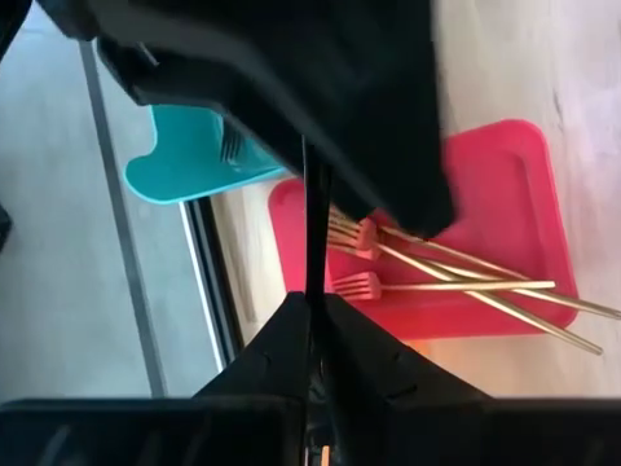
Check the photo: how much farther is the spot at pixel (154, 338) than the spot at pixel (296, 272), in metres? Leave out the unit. 1.32
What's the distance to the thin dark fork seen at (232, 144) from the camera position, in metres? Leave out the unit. 0.40
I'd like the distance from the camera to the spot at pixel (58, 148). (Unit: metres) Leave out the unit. 1.80
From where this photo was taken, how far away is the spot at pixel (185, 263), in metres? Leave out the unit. 1.54
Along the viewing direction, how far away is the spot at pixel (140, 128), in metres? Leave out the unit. 1.57
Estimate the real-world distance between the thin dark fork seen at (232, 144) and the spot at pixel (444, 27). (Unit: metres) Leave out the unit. 0.20
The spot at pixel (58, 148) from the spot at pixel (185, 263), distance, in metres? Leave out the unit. 0.87
